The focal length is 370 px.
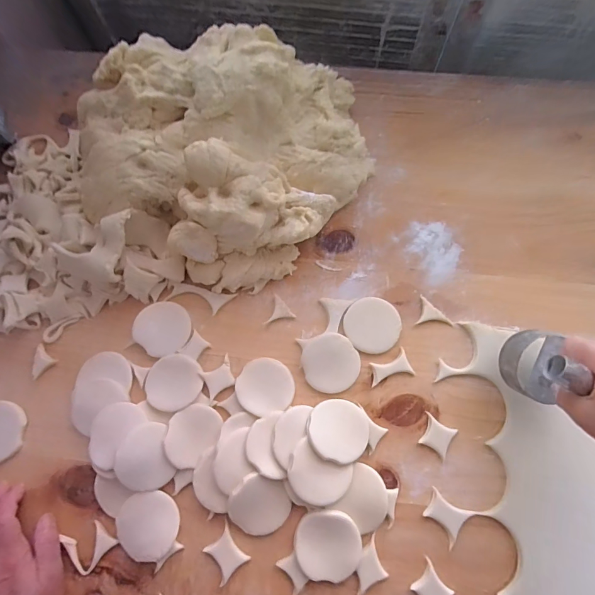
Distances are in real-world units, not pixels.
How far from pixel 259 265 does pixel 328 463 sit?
245 millimetres

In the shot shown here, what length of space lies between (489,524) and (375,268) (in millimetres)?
320

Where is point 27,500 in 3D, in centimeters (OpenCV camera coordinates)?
(-30.5, 23.0, 42.4)

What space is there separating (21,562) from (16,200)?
1.488ft

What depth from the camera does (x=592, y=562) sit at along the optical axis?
1.288 ft

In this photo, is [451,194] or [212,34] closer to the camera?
[212,34]

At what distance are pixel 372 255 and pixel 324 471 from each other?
0.904 feet

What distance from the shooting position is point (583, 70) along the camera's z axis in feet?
2.040

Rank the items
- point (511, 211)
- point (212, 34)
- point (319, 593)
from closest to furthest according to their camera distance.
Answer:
1. point (319, 593)
2. point (212, 34)
3. point (511, 211)

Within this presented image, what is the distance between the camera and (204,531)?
1.370 ft

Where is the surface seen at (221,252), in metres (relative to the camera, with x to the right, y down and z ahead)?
(-0.094, -0.056, 0.464)

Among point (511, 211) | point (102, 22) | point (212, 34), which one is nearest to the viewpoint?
point (212, 34)

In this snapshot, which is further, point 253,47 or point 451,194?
point 451,194

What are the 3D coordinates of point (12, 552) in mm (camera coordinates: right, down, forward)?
(-295, 265, 388)

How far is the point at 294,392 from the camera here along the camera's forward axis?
45.3 cm

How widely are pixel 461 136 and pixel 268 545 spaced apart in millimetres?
596

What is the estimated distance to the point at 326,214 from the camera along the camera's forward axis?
46.3 cm

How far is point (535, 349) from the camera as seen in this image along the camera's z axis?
39.3 centimetres

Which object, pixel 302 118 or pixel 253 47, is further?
pixel 302 118

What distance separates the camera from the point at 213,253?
45.8cm

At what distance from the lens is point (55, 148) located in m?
0.572

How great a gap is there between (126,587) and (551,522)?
47.1 centimetres

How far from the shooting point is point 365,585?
1.296ft
